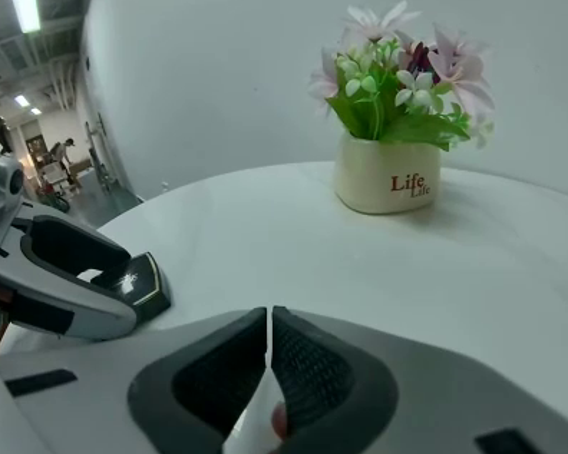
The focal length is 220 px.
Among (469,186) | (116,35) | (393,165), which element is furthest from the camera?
(116,35)

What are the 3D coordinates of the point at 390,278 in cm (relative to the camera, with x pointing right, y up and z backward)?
(8.1, -4.0, -15.6)

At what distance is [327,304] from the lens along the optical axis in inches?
5.77

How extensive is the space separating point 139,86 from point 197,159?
63.6cm

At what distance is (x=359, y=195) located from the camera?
22.2 cm

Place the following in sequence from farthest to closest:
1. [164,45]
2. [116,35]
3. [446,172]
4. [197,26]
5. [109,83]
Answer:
1. [109,83]
2. [116,35]
3. [164,45]
4. [197,26]
5. [446,172]

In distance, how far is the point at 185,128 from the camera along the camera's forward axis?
2.576ft

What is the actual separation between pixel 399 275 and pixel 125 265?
228 millimetres

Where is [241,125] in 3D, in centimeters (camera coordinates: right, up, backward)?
(-12.1, 29.1, -57.2)

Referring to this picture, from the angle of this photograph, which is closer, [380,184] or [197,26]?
[380,184]

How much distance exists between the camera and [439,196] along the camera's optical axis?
0.24 meters

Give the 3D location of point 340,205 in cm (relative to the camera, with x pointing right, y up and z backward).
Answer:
(6.6, 2.4, -24.9)

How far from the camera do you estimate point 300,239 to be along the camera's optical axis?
0.678 ft

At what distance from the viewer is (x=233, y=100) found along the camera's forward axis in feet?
1.78

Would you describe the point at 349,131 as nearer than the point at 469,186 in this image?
Yes

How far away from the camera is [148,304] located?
0.452ft

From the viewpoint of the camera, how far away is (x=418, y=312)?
129 millimetres

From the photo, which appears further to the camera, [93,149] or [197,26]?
[93,149]

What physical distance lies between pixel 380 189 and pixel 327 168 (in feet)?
0.52

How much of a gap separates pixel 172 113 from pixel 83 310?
959 mm

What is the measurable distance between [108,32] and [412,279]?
6.667 feet

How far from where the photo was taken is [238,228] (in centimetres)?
23.4

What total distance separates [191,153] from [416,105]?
905mm
